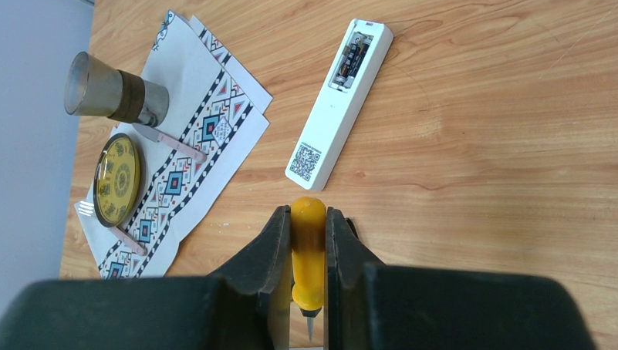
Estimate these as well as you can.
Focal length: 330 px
Question: Guess how far the spot at pixel (359, 223) is from the lens.
A) 274 mm
B) 133 mm
Answer: A) 274 mm

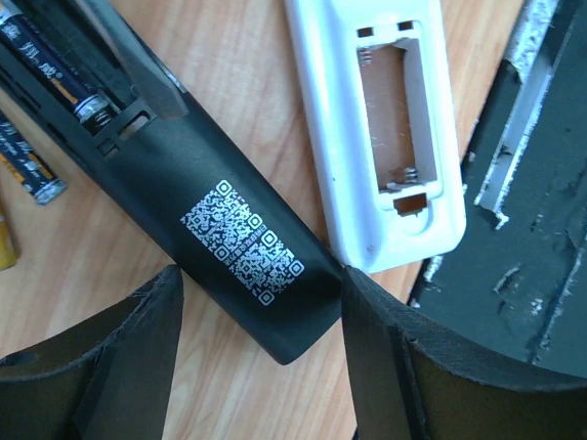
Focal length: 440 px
Question: Guess how far the spot at pixel (542, 287) is from the lens.
A) 1571 mm
B) 776 mm
C) 384 mm
D) 190 mm
Answer: D) 190 mm

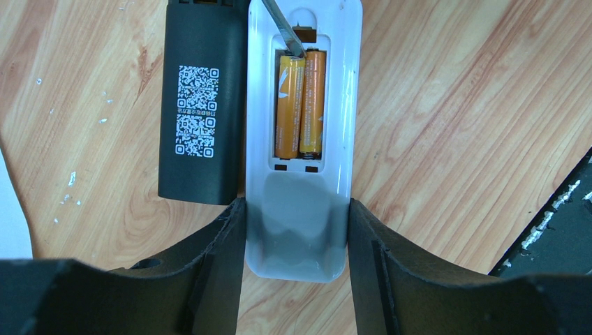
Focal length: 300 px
Question: Guess how far the spot at pixel (157, 209) is from the lens.
A) 77 mm
B) 337 mm
C) 37 mm
D) 161 mm
Answer: D) 161 mm

